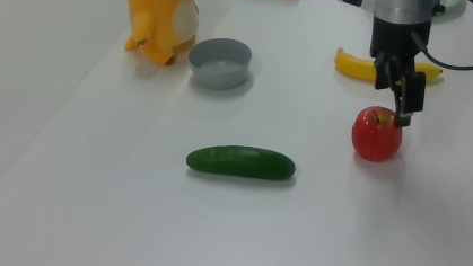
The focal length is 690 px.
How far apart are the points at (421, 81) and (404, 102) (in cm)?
3.5
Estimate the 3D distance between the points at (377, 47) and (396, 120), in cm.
11.3
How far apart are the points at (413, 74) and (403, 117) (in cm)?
7.8
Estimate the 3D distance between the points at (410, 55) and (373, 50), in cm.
11.9
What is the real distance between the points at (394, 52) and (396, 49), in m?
0.006
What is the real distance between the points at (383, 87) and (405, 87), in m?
0.143
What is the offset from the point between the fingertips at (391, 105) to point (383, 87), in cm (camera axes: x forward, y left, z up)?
3.4, 0.2, 2.7
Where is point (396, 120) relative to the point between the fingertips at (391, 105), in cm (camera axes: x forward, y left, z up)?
-4.8, 0.7, -2.0
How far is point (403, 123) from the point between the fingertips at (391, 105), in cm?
5.6
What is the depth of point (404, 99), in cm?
92.4
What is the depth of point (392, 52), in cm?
92.4
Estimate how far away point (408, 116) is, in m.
0.964
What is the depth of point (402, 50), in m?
0.917
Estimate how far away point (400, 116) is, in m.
0.968
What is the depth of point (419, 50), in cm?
92.3
